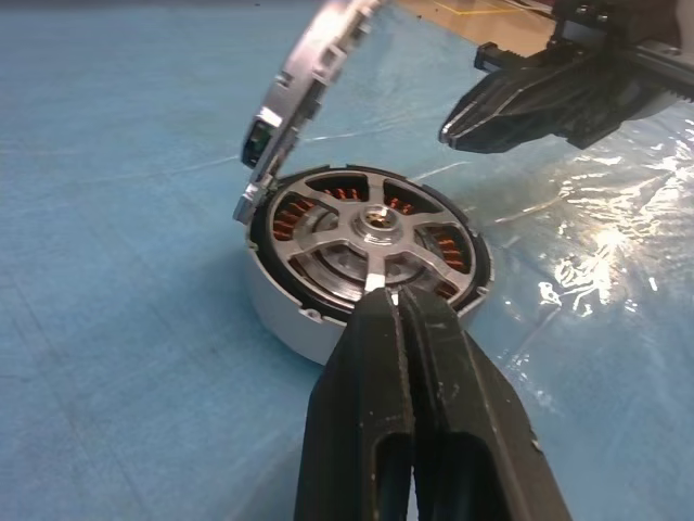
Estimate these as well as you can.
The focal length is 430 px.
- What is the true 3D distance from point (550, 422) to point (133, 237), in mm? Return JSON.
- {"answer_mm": 187}
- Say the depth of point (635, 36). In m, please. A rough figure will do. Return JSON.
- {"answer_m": 0.16}
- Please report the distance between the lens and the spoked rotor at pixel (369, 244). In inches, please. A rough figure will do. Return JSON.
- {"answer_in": 6}
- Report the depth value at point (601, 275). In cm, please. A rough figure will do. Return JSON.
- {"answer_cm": 24}
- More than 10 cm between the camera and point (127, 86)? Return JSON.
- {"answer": true}
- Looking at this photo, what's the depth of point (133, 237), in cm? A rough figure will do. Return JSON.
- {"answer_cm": 18}
